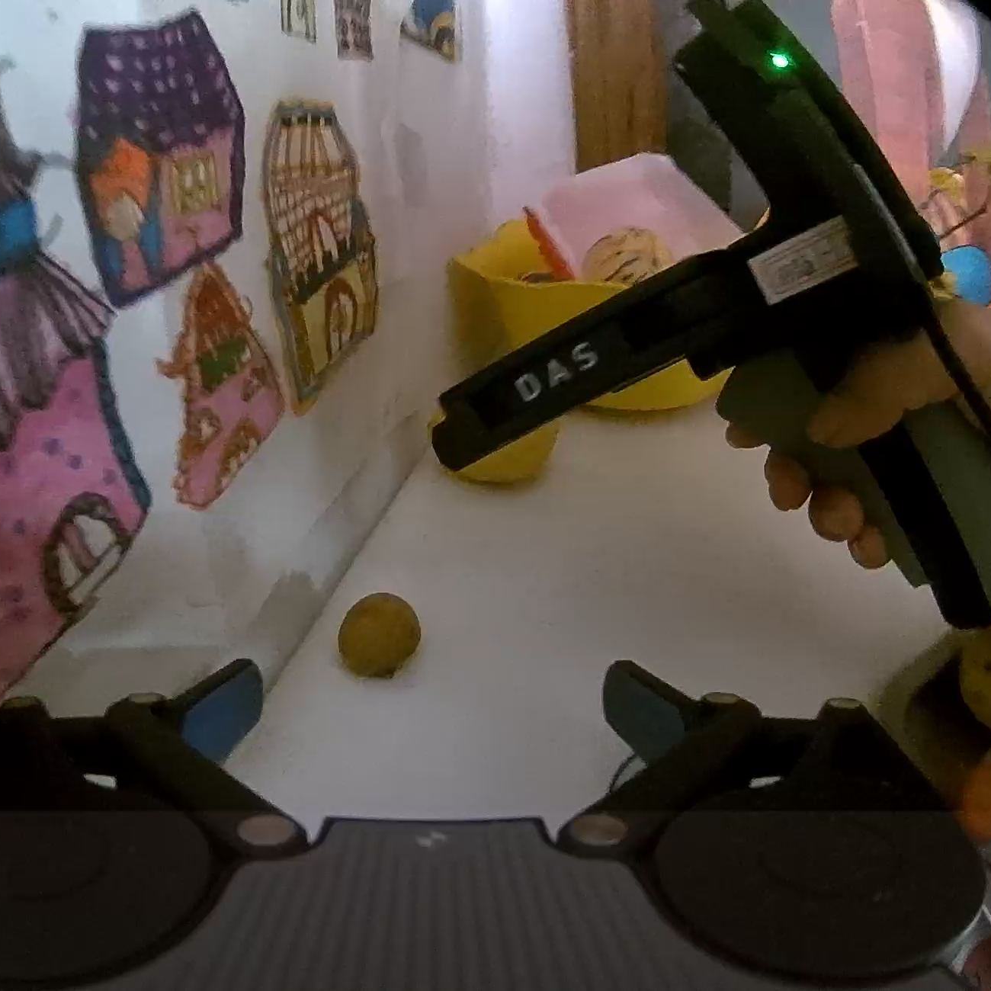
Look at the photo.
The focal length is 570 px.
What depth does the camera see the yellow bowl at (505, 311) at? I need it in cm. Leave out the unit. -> 31.6
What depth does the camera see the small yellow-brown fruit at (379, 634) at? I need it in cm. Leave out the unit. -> 18.5
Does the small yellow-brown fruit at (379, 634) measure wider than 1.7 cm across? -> yes
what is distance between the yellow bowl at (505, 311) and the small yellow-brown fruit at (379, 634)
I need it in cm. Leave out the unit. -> 21.9
